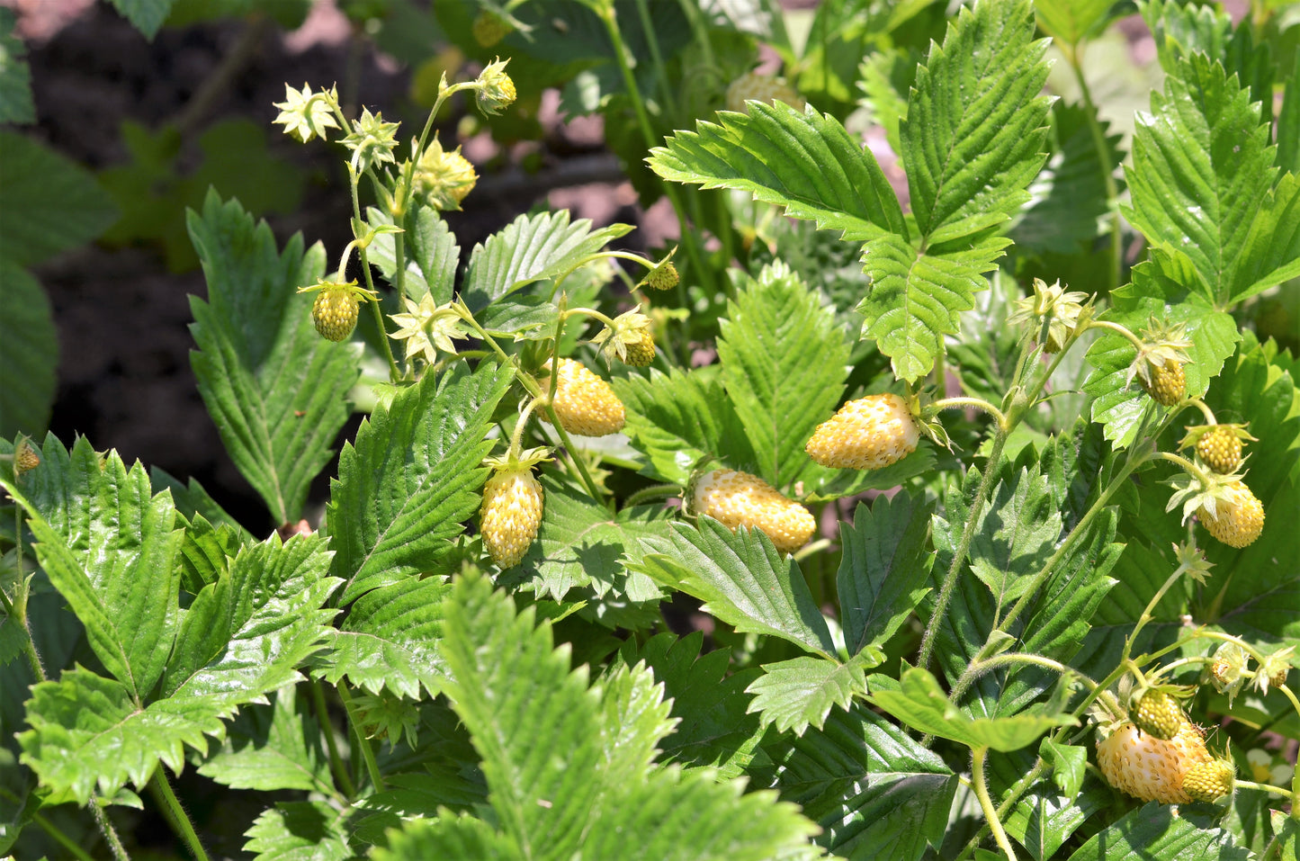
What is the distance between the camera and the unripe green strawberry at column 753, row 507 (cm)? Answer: 21.9 centimetres or so.
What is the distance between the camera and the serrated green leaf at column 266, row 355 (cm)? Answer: 24.0 centimetres or so.
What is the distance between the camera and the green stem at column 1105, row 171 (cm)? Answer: 28.5 centimetres or so.
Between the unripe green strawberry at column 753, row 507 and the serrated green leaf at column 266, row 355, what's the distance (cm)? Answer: They're about 8.2 centimetres apart.
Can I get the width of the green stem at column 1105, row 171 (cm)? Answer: 0.2 centimetres or so.
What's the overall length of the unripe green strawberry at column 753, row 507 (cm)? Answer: Around 1.8 centimetres long.
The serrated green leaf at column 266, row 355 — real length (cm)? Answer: 5.3 centimetres, roughly.
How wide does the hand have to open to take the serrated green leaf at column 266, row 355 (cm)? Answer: Something like 2.6 centimetres.
